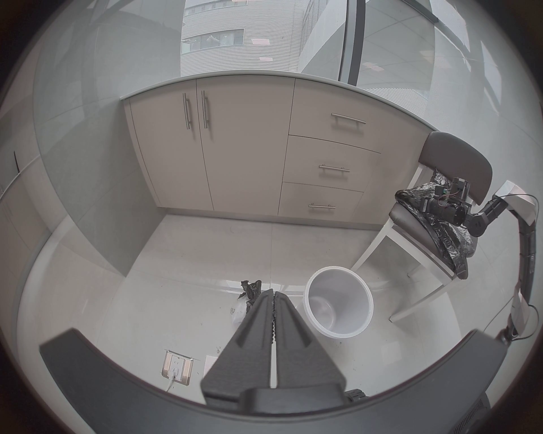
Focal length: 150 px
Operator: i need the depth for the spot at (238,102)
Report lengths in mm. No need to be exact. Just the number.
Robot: 460
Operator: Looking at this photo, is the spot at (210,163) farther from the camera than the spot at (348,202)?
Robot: No.
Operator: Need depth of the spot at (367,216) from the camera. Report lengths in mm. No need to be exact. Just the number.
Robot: 827
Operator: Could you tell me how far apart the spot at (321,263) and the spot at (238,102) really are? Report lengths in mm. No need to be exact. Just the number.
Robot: 844
